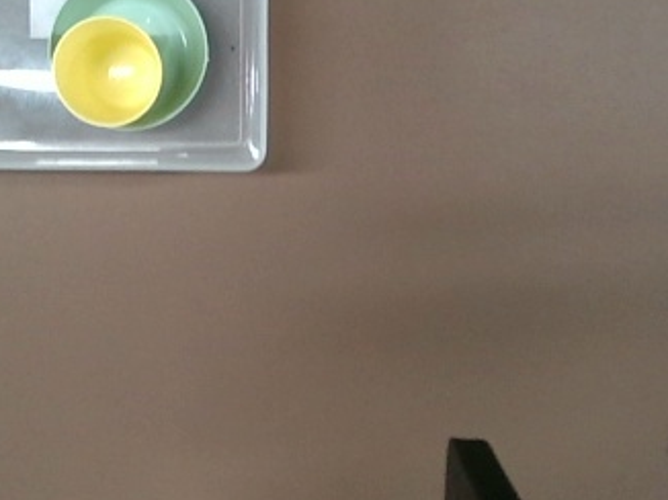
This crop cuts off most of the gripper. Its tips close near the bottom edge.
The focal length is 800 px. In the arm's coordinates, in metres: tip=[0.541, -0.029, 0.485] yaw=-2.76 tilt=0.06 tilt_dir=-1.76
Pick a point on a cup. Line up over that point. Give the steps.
Cup: at (107, 74)
Spot straight below the gripper: (232, 241)
Offset right in the image ~ -0.087 m
Offset up in the image ~ 0.130 m
Image right, in the arm's axes = (cos(yaw), sin(yaw)) = (cos(-2.76), sin(-2.76)) = (-0.928, -0.372)
Image up, in the arm's axes = (-sin(yaw), cos(yaw)) = (0.372, -0.928)
Move = offset right * image right + offset up * image up = -0.087 * (-0.928, -0.372) + 0.130 * (0.372, -0.928) = (0.129, -0.088) m
Target = tip + move = (0.541, -0.029) + (0.129, -0.088) = (0.670, -0.117) m
Length of the move = sqrt(0.129**2 + (-0.088)**2) = 0.156 m
Lined up before the move (within 0.02 m)? 0.156 >= 0.02, so no
